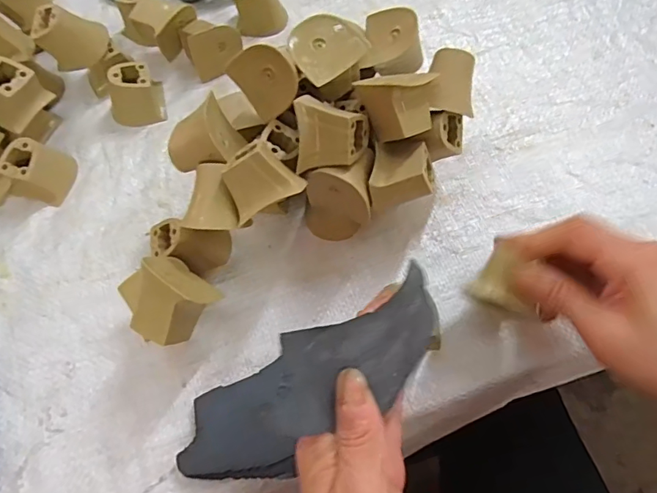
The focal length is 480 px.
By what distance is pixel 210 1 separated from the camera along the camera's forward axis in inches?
17.80

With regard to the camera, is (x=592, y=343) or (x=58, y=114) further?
(x=58, y=114)

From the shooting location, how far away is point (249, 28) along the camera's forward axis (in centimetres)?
42.7

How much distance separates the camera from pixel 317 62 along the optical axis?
30.3cm

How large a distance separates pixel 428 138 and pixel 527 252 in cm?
9.3

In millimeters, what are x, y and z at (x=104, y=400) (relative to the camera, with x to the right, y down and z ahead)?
(-144, 98, 313)

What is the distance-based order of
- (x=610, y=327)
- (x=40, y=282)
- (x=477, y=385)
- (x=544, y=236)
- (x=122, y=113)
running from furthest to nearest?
(x=122, y=113)
(x=40, y=282)
(x=477, y=385)
(x=544, y=236)
(x=610, y=327)

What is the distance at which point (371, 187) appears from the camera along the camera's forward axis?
293 millimetres

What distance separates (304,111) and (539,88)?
23.5 centimetres

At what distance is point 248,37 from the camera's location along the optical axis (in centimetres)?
43.2

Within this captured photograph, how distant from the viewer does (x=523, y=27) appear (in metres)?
0.43

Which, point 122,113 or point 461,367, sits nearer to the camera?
point 461,367

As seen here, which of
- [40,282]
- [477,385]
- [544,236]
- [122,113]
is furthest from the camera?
[122,113]

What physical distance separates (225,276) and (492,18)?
0.33 m

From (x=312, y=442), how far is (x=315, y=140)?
163 mm

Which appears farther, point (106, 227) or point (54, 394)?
point (106, 227)

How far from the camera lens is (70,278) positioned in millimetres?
347

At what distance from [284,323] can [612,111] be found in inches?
12.25

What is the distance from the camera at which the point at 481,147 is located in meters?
0.38

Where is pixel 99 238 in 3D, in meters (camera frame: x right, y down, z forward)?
(-0.172, -0.006, 0.359)

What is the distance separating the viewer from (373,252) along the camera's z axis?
34.9 centimetres

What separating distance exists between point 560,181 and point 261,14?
0.948 feet

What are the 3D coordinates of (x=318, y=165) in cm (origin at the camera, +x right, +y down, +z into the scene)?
(-0.6, -4.9, 28.6)
